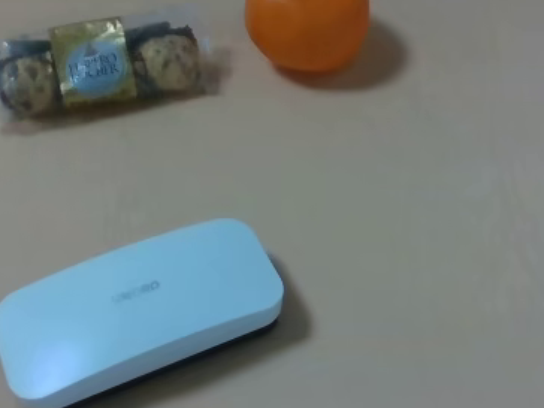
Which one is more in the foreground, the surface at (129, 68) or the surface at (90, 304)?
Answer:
The surface at (90, 304).
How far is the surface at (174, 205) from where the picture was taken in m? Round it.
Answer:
~0.50 metres.
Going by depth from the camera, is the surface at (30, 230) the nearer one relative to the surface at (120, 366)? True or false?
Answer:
False.
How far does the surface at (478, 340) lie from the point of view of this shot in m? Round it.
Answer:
~0.44 metres.
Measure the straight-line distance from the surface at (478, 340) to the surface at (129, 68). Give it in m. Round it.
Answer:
~0.25 metres.
